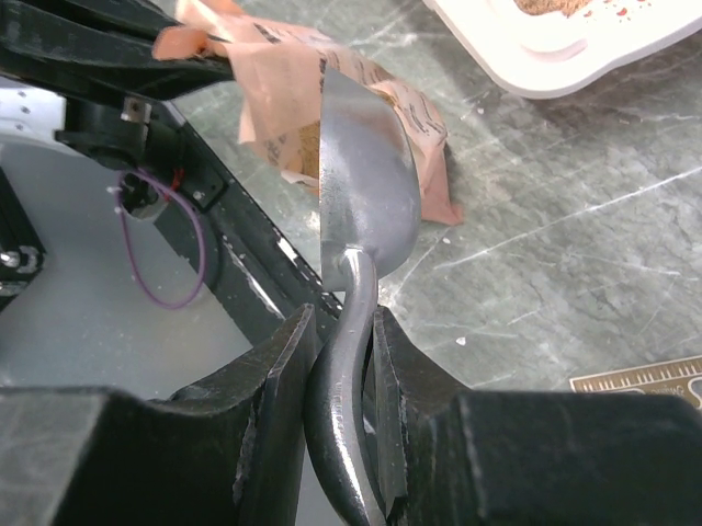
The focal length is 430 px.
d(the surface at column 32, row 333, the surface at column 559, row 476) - 0.79 m
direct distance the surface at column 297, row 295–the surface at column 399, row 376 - 0.43 m
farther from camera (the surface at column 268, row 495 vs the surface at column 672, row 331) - the surface at column 672, row 331
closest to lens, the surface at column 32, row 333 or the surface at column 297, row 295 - the surface at column 297, row 295
